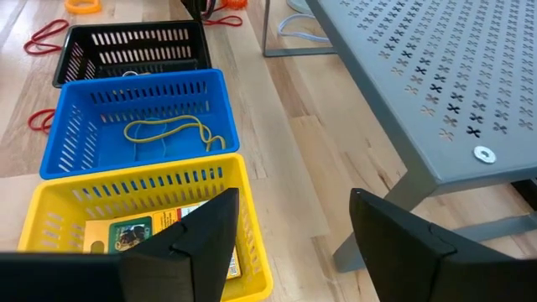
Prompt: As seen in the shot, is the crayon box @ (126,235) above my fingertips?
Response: No

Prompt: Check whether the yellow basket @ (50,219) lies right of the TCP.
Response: No

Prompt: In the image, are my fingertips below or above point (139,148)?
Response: Below

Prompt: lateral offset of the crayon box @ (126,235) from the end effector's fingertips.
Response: Left by 12.8 cm

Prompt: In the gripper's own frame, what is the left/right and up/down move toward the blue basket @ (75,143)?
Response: Left by 18.8 cm; down by 2.5 cm

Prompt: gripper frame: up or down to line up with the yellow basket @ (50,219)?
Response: Down

